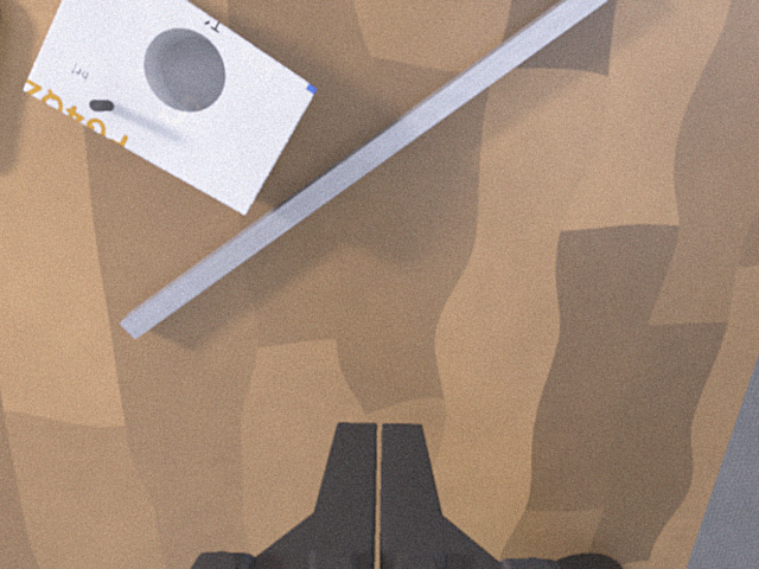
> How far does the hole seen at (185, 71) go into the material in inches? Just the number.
1.1
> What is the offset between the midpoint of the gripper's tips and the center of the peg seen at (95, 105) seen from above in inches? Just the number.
4.1
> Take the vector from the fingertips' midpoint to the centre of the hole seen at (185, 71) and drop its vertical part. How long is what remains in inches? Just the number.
3.6
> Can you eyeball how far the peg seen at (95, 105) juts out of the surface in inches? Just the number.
0.5
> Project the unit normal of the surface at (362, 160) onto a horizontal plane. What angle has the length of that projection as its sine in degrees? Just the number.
0
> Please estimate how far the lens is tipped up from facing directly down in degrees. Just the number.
21
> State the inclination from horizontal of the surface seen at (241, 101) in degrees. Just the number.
0
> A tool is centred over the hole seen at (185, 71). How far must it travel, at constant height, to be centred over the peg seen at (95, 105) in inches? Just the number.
1.2
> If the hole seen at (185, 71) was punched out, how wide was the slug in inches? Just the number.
1.1
